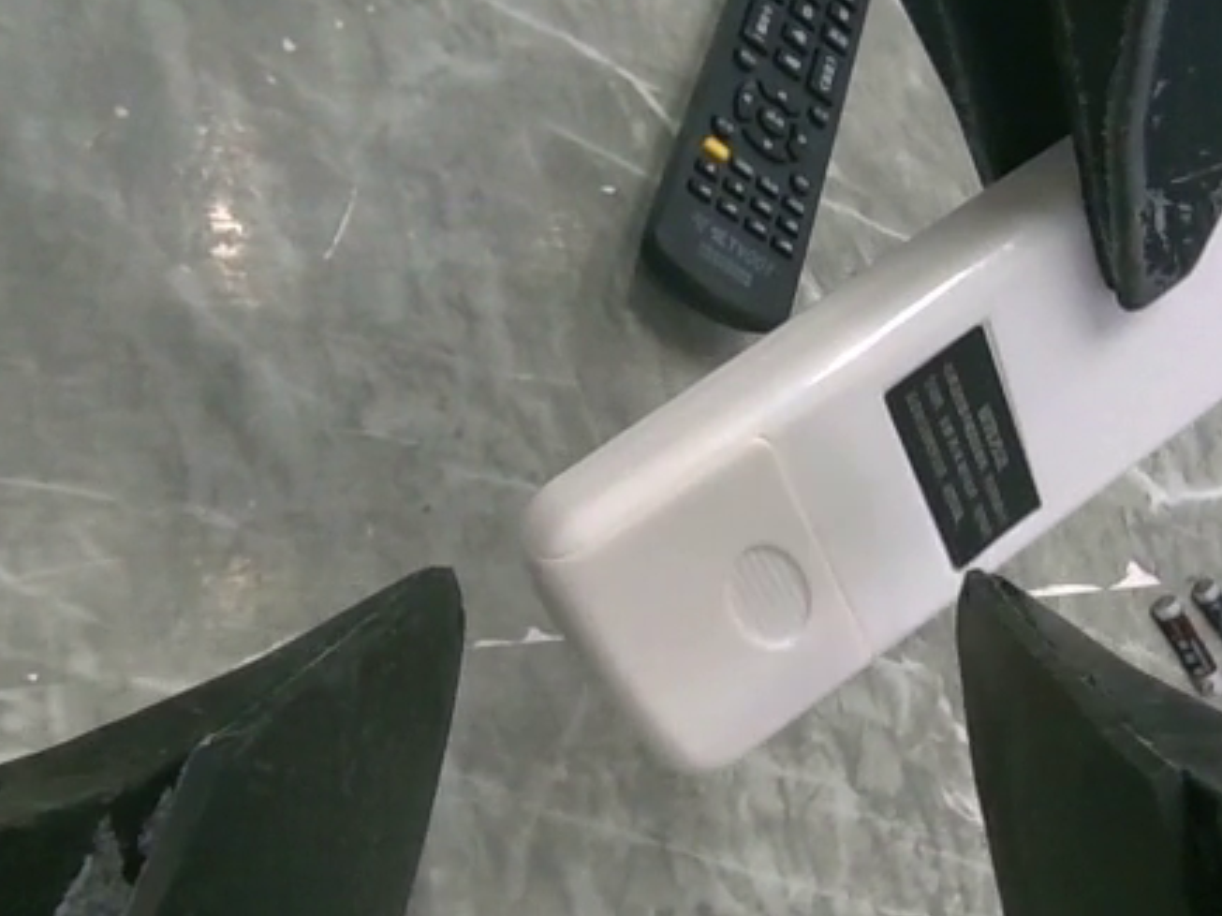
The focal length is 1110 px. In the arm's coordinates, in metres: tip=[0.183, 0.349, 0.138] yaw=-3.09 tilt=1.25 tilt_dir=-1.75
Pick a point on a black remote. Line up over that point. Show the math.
Black remote: at (765, 94)
Spot straight below the gripper: (703, 603)
Error right in the picture ≈ 0.083 m
Error up in the picture ≈ 0.177 m
Picture right, in the arm's axes = (cos(yaw), sin(yaw)) = (cos(-3.09), sin(-3.09)) = (-0.999, -0.052)
Picture up, in the arm's axes = (-sin(yaw), cos(yaw)) = (0.052, -0.999)
Move = error right · picture right + error up · picture up = 0.083 · (-0.999, -0.052) + 0.177 · (0.052, -0.999) = (-0.074, -0.181) m
New position = tip + move = (0.183, 0.349) + (-0.074, -0.181) = (0.109, 0.168) m
Distance to move = √((-0.074)² + (-0.181)²) = 0.196 m
Lined up before the move (within 0.02 m)? 0.196 ≥ 0.02, so no
